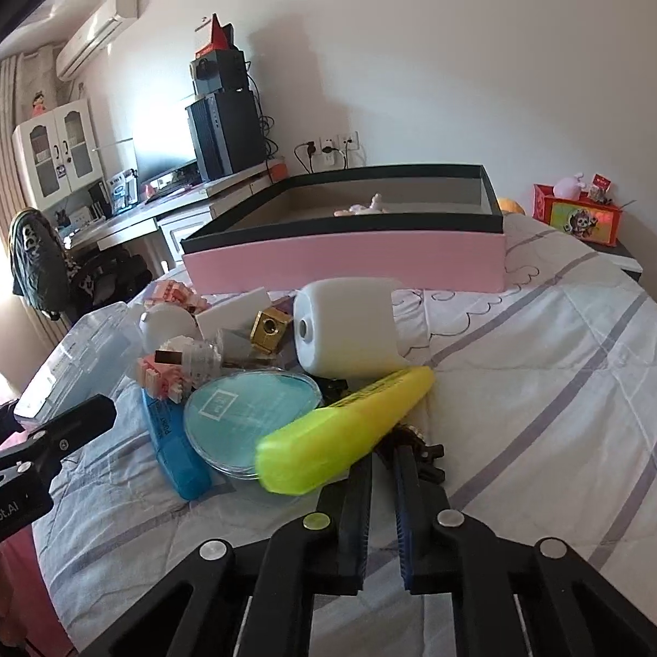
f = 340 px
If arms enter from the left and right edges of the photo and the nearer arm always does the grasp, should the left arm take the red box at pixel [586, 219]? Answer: No.
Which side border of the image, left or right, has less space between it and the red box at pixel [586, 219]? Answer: Right.
